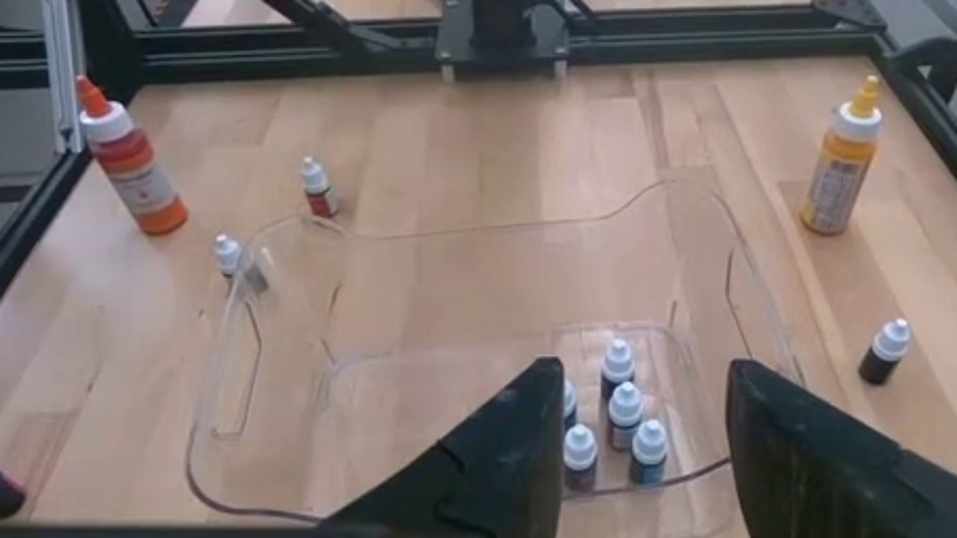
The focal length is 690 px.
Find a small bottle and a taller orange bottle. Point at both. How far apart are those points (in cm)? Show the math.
Small bottle: at (852, 136), depth ≈ 45.3 cm
Taller orange bottle: at (121, 146), depth ≈ 45.3 cm
Gap across the image ≈ 48.7 cm
Depth gap = 45.3 - 45.3 = 0.0 cm
Distance = sqrt(gap across the image^2 + depth gap^2) = sqrt(48.7^2 + 0.0^2) = 48.7 cm
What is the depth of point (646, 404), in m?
0.409
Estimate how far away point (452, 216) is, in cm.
52.4
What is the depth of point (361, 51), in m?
0.650
